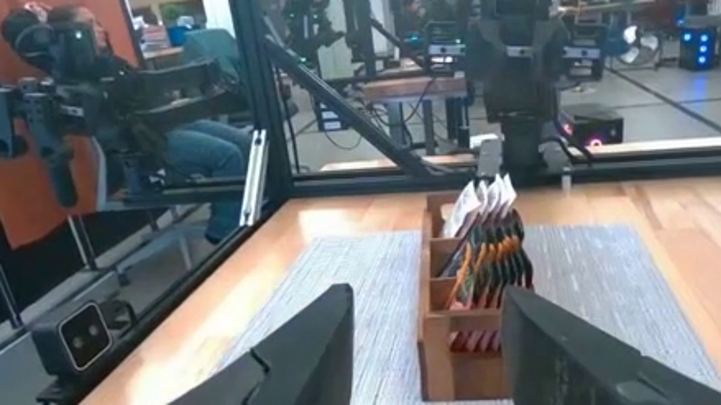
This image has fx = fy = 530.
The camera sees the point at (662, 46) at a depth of 434.6 centimetres.
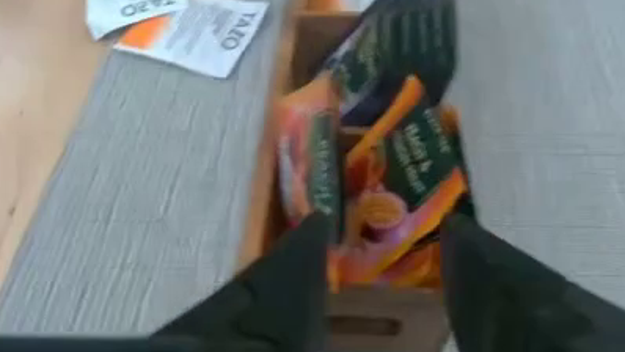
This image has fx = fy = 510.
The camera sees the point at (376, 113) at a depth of 21.9 centimetres.
